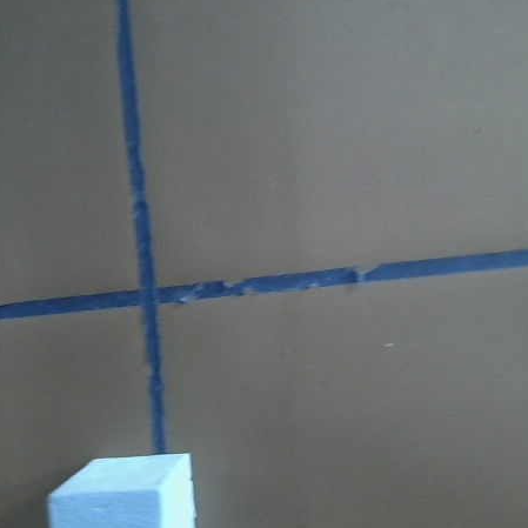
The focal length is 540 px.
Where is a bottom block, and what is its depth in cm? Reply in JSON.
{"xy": [126, 507], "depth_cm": 27.0}
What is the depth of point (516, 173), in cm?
30.9
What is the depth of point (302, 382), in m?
0.321
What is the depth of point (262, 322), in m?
0.324
